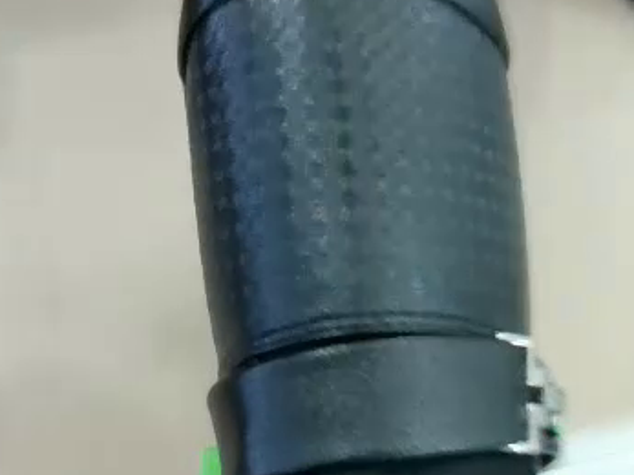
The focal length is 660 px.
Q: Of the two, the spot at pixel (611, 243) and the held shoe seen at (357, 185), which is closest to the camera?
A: the held shoe seen at (357, 185)
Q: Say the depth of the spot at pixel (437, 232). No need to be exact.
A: roughly 11cm
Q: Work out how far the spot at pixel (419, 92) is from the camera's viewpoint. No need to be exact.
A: roughly 12cm
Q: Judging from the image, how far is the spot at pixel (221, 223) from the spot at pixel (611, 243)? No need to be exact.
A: roughly 37cm
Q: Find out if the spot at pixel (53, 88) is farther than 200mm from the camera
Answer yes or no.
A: yes
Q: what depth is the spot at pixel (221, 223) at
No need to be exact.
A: roughly 12cm
